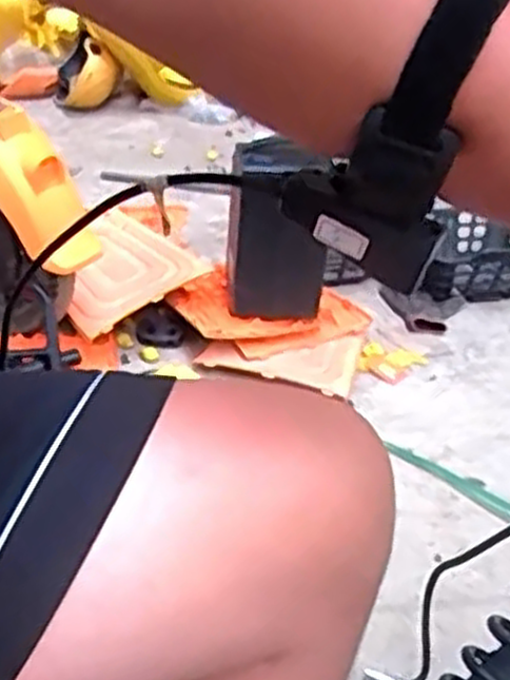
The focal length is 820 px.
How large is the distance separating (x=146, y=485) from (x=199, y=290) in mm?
1145

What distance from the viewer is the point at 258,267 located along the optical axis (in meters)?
1.477

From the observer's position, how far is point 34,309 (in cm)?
127.9

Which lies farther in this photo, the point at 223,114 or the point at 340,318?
the point at 223,114

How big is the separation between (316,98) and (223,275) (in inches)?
48.11

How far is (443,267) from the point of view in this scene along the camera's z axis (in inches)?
65.60

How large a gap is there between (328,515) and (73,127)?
7.053ft

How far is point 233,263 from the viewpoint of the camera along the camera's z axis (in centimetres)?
148.4

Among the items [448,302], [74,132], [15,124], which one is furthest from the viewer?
[74,132]

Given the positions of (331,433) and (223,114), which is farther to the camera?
(223,114)

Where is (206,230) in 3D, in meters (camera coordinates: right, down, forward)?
(-0.111, -0.240, 1.892)

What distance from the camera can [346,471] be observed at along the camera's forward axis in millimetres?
411

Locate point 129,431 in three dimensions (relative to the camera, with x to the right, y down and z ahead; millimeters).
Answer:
(-64, 47, 413)

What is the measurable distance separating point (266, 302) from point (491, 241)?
1.888 ft

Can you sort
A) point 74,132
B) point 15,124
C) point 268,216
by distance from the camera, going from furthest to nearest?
point 74,132 → point 268,216 → point 15,124

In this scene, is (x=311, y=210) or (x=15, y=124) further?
(x=15, y=124)

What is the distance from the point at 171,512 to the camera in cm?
37.5

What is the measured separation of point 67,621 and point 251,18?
0.857ft

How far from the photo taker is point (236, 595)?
0.394 meters

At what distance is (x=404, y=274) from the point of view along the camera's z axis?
36.3 cm

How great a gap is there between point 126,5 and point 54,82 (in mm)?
2421

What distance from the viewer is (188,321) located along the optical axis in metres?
1.444

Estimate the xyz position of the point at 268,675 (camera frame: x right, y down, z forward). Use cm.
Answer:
(0.8, 18.8, 44.6)
